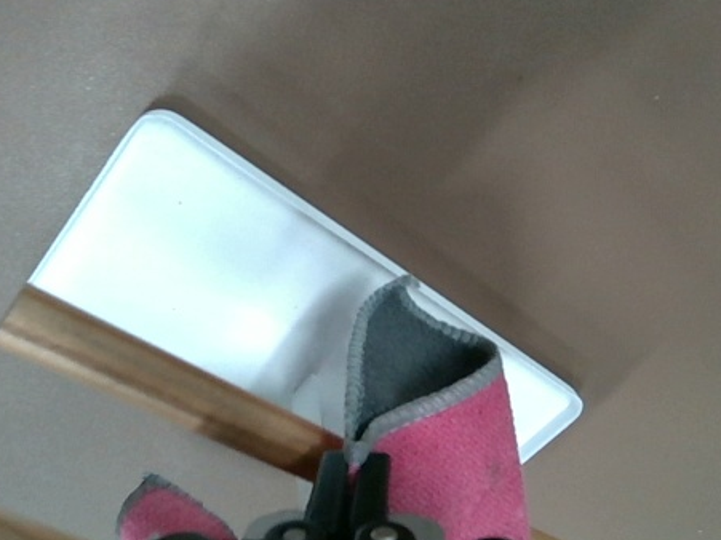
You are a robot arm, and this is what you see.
**Question:** Depth reading at pixel (x=139, y=516)?
**Answer:** 160 millimetres

**Question:** Find the cloth. Give the pixel, then the depth in mm.
**Answer:** (x=461, y=446), 165 millimetres

**Question:** Could you work out the distance between the small white tray at (x=195, y=245) and pixel (x=563, y=47)?
**Answer:** 155 millimetres

**Question:** Measure pixel (x=352, y=379) to pixel (x=531, y=53), straight line.
**Answer:** 136 millimetres

